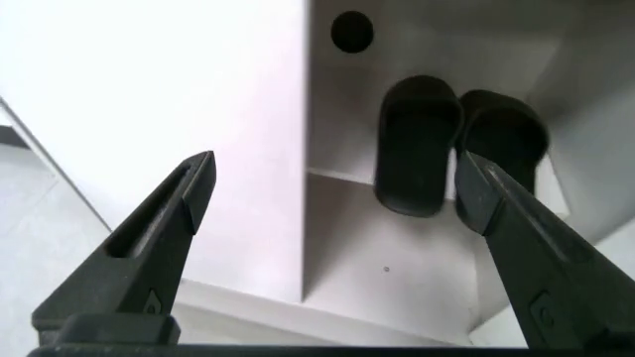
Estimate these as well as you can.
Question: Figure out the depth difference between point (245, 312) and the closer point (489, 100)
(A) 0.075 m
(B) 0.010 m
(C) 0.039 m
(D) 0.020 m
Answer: A

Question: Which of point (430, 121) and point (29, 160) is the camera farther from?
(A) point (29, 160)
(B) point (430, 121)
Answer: A

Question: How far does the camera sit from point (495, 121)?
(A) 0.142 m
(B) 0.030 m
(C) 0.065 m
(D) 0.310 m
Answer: D

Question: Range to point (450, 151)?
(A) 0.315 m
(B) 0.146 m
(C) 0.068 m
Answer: A

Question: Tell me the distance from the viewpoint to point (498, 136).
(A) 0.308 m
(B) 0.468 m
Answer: A

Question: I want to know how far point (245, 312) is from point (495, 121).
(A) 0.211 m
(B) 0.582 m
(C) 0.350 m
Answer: C

